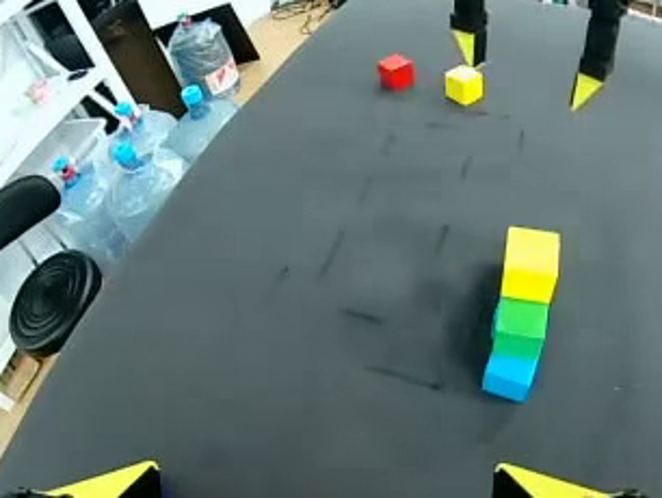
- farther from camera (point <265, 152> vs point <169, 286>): Point <265, 152>
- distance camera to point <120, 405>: 331 mm
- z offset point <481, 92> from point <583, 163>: 87 mm
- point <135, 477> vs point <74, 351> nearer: Point <135, 477>
